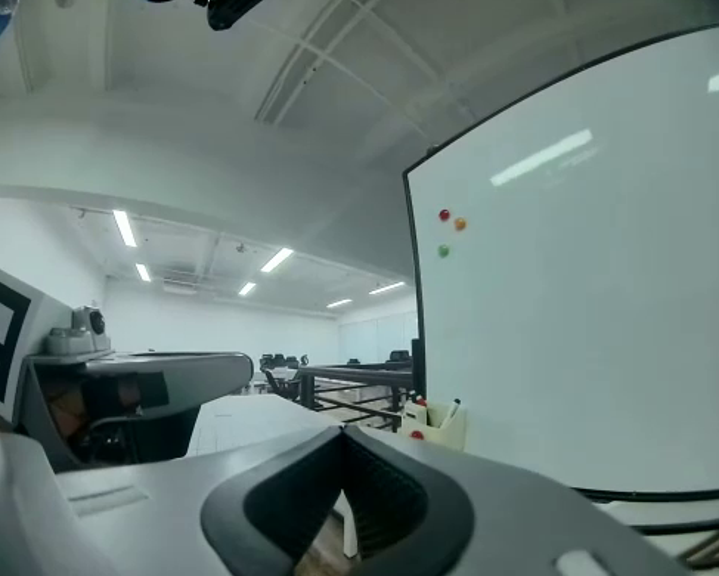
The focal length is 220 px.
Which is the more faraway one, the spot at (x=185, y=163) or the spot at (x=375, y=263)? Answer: spot at (x=375, y=263)
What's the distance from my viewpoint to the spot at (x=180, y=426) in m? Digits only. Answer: 0.11
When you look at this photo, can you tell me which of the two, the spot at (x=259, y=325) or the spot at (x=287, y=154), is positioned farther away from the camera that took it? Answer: spot at (x=259, y=325)
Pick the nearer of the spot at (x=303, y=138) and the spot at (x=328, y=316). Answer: spot at (x=303, y=138)
